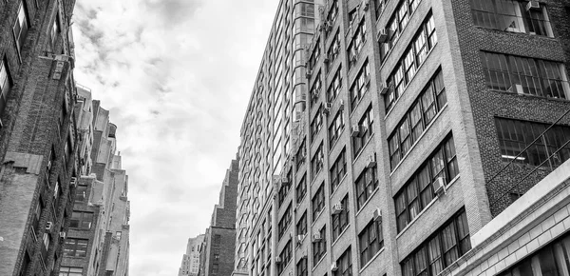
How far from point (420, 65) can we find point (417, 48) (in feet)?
4.33

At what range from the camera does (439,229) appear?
26438 millimetres

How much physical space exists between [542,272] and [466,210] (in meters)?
5.54

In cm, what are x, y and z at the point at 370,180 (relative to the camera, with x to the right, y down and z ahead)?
(483, 238, 3600)

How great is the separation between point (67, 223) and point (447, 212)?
3699cm

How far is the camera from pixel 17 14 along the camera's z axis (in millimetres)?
29281

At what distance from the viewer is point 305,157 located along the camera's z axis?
52219 millimetres

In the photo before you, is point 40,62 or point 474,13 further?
point 40,62

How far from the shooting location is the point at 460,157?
25375 mm

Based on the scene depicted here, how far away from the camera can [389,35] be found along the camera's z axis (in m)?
35.9

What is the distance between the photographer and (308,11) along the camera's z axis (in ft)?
223

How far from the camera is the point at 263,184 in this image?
72688 millimetres

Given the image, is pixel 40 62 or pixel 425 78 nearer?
pixel 425 78

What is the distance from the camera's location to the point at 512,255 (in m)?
20.2

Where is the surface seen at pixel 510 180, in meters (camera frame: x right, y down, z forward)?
(8.63, 1.62, 24.50)

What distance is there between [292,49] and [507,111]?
41.8 m

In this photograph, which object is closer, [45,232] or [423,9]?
[423,9]

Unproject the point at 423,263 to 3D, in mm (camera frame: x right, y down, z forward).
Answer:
(5998, 5421, 27781)

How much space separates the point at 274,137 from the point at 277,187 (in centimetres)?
1112

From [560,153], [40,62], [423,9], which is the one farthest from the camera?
[40,62]

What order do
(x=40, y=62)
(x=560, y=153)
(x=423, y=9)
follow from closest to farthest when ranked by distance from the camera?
1. (x=560, y=153)
2. (x=423, y=9)
3. (x=40, y=62)

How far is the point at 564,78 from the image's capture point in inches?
1137

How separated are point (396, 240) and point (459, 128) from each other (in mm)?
7429
